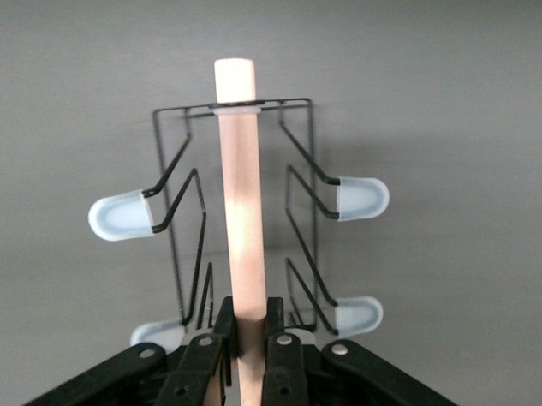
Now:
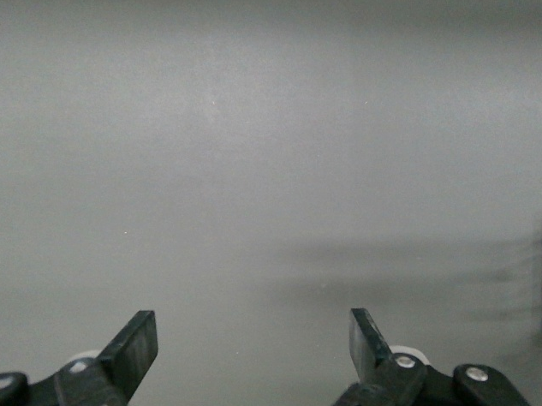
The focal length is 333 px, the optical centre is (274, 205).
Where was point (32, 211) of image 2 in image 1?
[72, 288]
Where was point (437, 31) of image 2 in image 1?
out of view
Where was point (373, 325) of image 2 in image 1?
on the gripper
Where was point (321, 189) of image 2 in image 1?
[479, 244]
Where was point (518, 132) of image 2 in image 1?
out of view
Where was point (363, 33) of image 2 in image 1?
out of view
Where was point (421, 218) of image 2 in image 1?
out of view
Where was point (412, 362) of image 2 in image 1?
on the gripper
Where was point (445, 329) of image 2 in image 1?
out of view
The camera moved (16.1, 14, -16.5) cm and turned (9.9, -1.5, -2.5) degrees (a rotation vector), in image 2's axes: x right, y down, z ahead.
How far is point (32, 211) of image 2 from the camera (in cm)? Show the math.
Same point in image 1: (72, 288)
Lens distortion: small
Corrected for the turn = (72, 288) rotated by (-9.9, 1.5, 2.5) degrees = (68, 341)
Disparity in y = 341 - 211 = 130 px
Pixels from centre = 341 - 205 = 136 px
Depth = (focal length * move down - pixels from centre * move ahead) / disparity = (333 * 14 - 136 * (-16.5)) / 130 = (4662 - (-2244)) / 130 = 6906 / 130 = 53.1 cm
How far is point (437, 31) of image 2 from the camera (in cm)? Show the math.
Same point in image 1: out of view, so can't triangulate
Depth by eye ~ 47.8 cm
